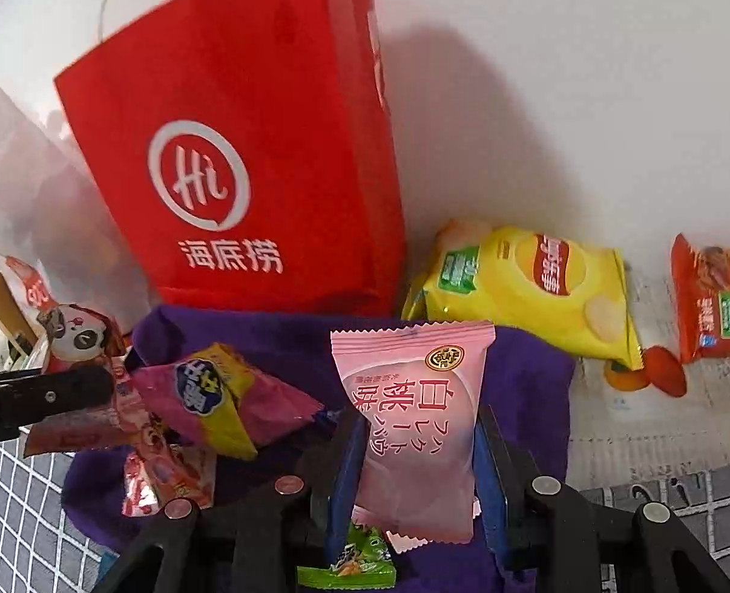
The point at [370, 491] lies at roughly four inches from the camera.
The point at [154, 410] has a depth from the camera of eight inches.
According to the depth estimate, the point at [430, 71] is ten inches from the camera.
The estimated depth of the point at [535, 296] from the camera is ten inches.
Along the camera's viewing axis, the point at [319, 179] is eight inches out.
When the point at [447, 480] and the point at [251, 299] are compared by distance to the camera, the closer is the point at [447, 480].
